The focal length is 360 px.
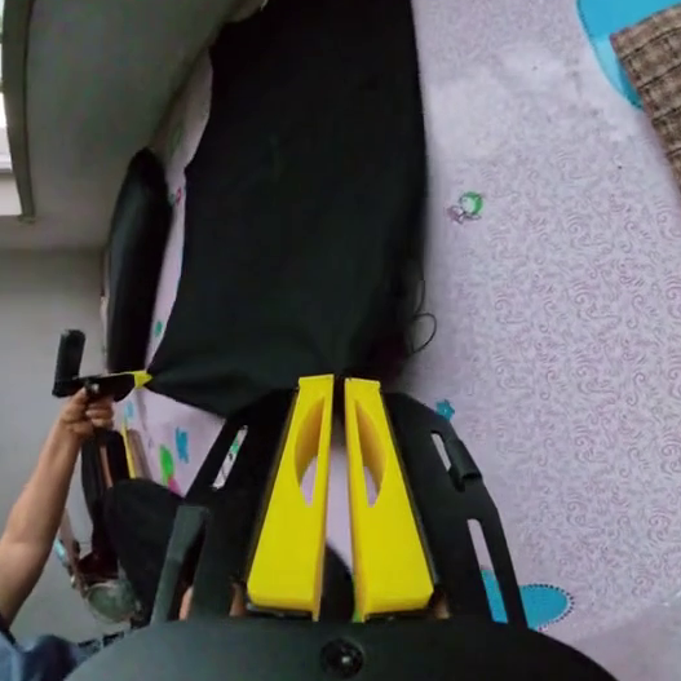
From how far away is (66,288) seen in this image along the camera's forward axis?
1.491 m

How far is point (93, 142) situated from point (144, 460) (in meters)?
0.833

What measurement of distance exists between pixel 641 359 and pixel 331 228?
0.705 ft

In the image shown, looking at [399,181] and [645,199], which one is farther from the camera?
[399,181]

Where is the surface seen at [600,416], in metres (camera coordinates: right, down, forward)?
(0.118, 0.032, 0.136)

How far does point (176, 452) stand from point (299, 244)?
0.478 metres

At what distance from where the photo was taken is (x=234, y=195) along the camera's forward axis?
1.260 ft

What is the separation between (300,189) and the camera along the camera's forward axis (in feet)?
0.960

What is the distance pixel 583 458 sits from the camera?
14.1 centimetres

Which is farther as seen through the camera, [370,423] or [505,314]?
[505,314]

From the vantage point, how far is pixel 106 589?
0.957 m

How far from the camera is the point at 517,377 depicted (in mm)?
167

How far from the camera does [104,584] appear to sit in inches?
38.11

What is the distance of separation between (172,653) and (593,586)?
0.193 meters

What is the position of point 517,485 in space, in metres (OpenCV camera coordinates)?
(0.093, 0.074, 0.164)

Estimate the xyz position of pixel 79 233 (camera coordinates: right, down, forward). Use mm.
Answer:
(-1088, -471, 1254)

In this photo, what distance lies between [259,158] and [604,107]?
1.033 feet

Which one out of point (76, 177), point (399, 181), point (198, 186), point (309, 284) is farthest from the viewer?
point (76, 177)

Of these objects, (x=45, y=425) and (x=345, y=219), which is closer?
(x=345, y=219)

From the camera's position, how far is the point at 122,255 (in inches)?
24.02

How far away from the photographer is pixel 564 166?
145mm

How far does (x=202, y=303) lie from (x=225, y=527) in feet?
1.279

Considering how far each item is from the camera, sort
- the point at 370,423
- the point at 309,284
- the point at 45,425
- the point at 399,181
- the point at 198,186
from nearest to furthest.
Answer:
the point at 370,423 < the point at 399,181 < the point at 309,284 < the point at 198,186 < the point at 45,425
